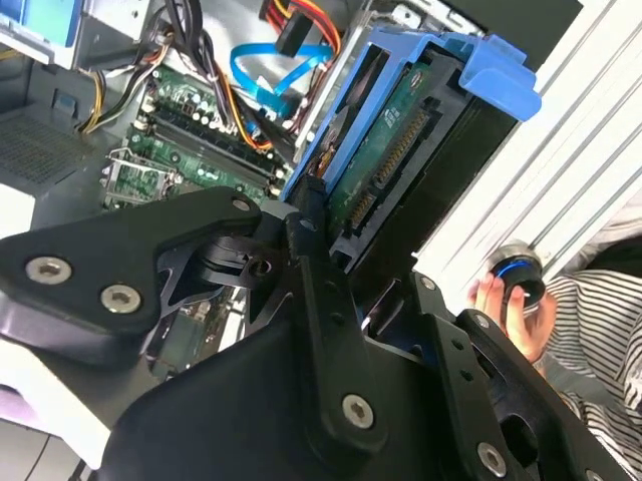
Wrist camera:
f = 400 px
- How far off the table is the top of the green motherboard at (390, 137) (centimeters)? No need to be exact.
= 32
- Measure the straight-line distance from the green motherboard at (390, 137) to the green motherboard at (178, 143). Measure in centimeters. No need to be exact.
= 34
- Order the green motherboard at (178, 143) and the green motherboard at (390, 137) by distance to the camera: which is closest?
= green motherboard at (390, 137)
